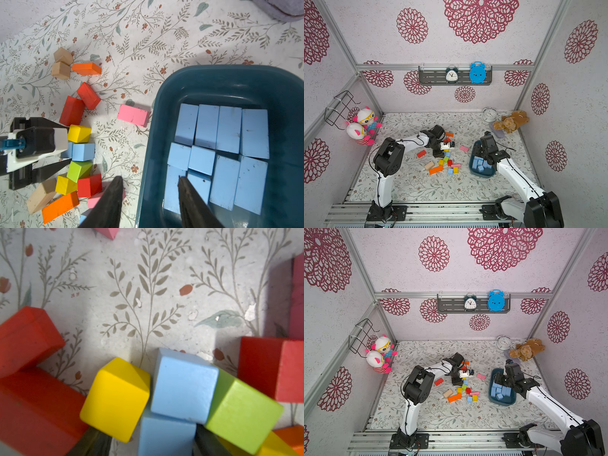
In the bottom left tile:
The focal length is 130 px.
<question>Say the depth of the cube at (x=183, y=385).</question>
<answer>3 in</answer>
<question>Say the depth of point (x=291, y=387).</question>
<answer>3 in</answer>
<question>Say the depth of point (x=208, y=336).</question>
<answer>4 in</answer>
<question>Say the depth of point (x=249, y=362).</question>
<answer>3 in</answer>
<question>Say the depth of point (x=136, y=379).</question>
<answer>3 in</answer>
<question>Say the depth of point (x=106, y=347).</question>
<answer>4 in</answer>
